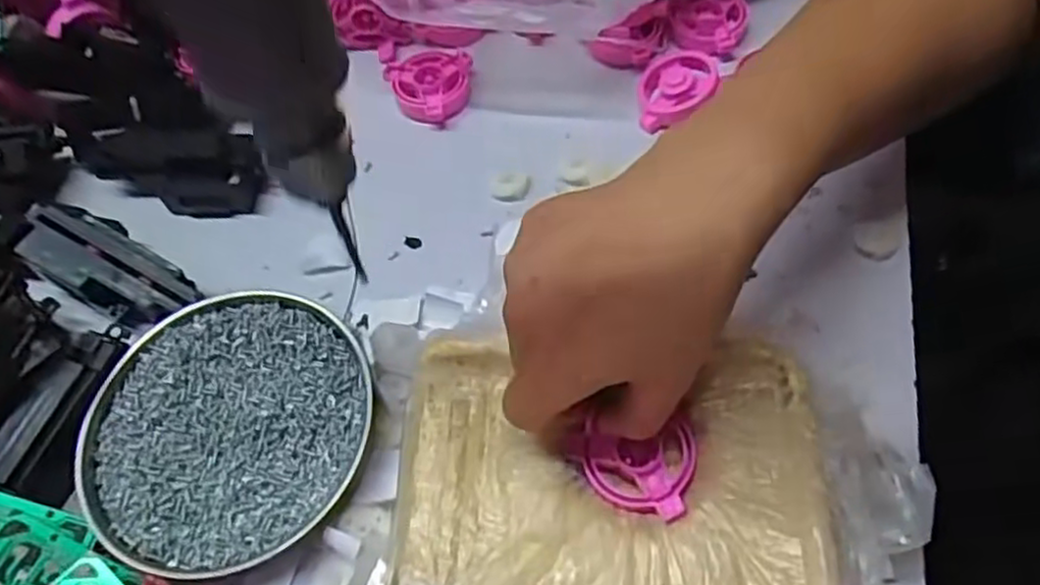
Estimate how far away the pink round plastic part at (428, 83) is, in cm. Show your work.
Edge pixels: (384, 75), (471, 75)
True size ≈ 5.5 cm
Size in pixels = 471 - 384 = 87 px
Focal length ≈ 730 px
Distance = focal length · true size / size in pixels = 730 · 5.5 / 87 = 46.1 cm
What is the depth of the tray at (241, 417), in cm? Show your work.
Edge pixels: (78, 434), (369, 434)
True size ≈ 13.8 cm
Size in pixels = 369 - 78 = 291 px
Distance = focal length · true size / size in pixels = 730 · 13.8 / 291 = 34.6 cm
